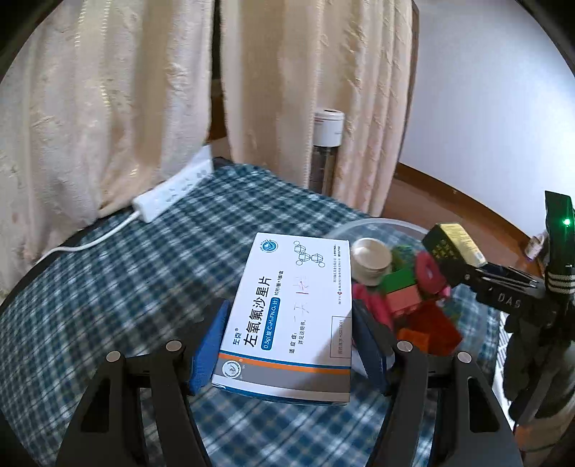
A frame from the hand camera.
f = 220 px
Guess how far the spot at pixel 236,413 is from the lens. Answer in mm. About 142 millimeters
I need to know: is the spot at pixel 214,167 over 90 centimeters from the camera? No
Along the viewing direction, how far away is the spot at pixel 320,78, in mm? About 622 millimeters
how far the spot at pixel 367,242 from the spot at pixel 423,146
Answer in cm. About 240.3 centimeters
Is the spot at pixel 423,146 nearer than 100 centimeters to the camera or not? No
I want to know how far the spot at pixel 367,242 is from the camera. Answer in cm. About 26.6 centimeters
